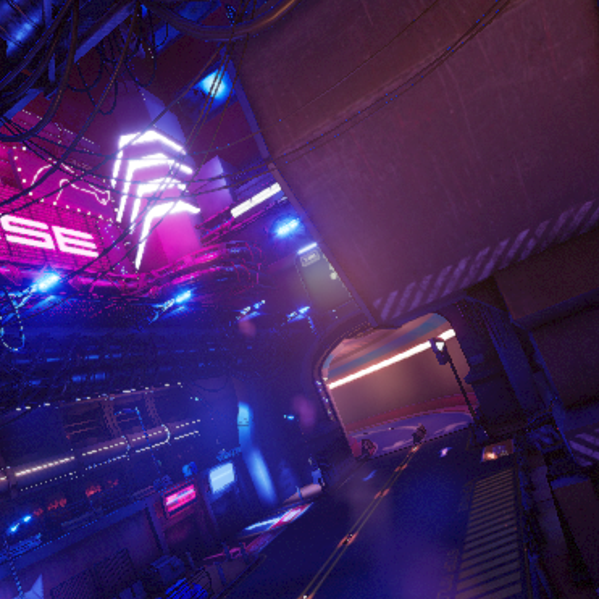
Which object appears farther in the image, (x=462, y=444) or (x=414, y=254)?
(x=462, y=444)

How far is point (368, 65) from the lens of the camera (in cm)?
977

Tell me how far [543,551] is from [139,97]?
51.2 metres

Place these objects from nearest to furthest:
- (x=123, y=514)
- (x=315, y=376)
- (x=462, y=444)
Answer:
1. (x=123, y=514)
2. (x=462, y=444)
3. (x=315, y=376)

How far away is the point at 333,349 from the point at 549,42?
131 ft

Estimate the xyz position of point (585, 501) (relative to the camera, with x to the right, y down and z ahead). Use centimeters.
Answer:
(585, 420, 1052)

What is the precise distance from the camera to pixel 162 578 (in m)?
24.5

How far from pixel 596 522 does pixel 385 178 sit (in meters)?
8.18

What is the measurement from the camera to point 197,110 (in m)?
60.0

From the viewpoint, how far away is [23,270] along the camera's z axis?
1266 inches

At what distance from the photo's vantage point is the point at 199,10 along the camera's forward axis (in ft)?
199

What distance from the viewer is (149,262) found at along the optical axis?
48148 mm

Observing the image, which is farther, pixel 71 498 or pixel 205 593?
pixel 71 498

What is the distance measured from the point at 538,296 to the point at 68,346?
17588mm

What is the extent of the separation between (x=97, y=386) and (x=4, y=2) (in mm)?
16941

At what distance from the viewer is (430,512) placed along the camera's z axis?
2242 cm

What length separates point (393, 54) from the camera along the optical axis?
31.6 feet

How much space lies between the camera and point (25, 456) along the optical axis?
2917 cm

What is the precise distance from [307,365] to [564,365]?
1352 inches

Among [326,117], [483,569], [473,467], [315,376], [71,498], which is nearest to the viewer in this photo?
[326,117]

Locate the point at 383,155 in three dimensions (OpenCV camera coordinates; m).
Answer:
(1.56, -2.65, 10.36)

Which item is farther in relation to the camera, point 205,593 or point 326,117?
point 205,593

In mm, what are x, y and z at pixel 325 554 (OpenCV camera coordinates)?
(1120, 11354, 21740)
